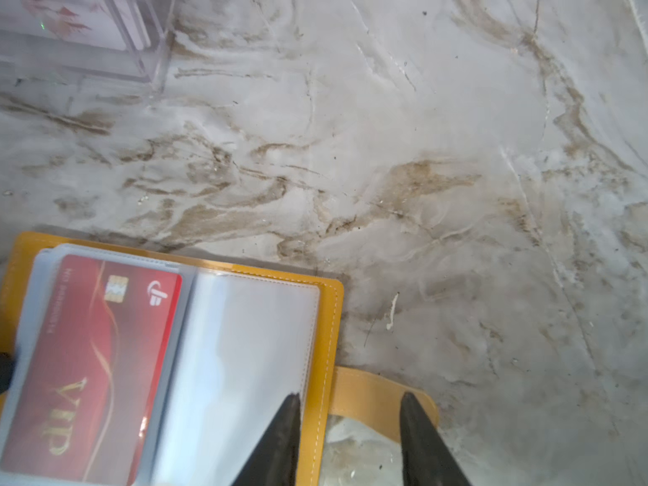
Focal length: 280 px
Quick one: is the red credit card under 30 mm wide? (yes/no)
No

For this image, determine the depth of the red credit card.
119 mm

